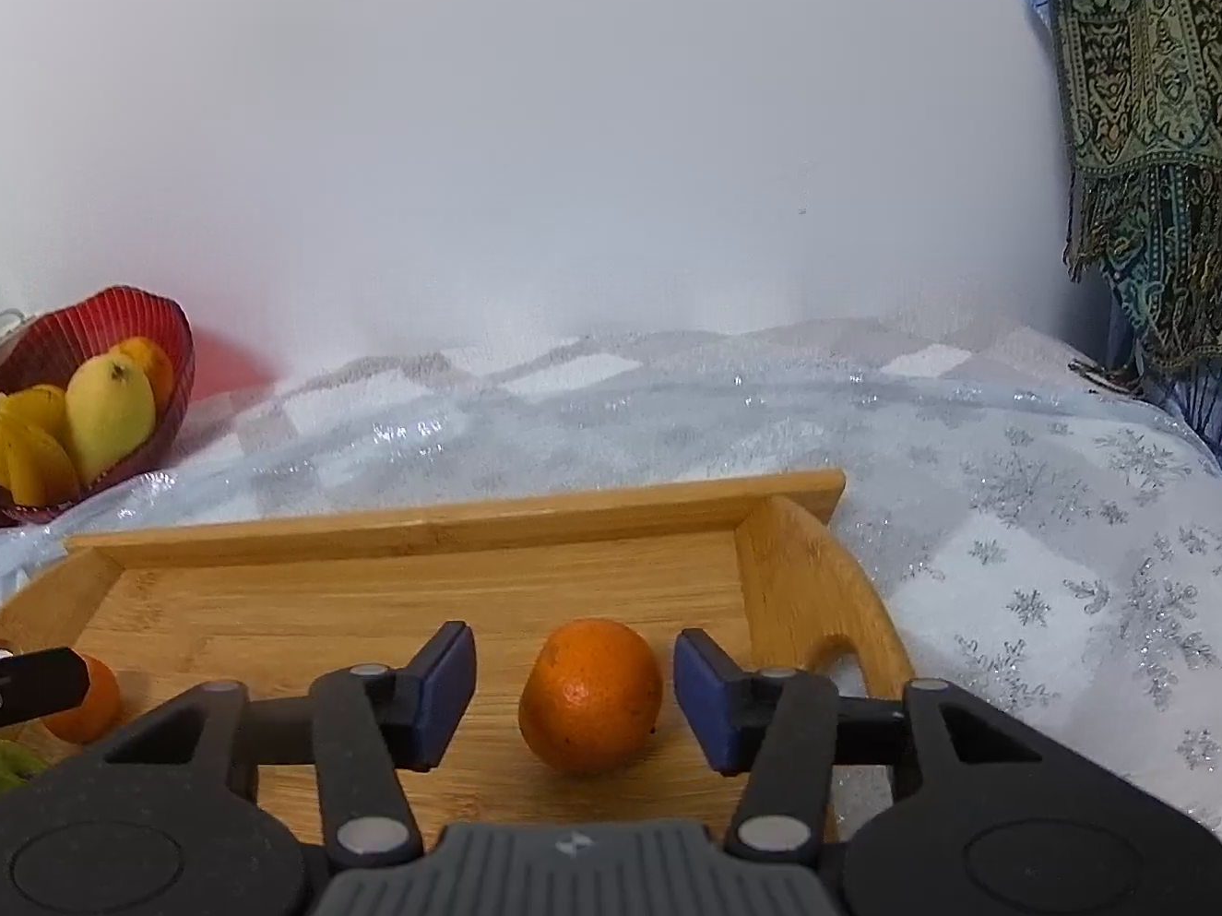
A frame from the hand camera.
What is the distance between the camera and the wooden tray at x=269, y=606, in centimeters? 25.9
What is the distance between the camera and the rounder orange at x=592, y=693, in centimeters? 16.3
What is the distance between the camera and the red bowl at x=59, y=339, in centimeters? 47.3
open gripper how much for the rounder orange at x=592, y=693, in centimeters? 3.5
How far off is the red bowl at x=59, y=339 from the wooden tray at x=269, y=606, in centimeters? 43.1
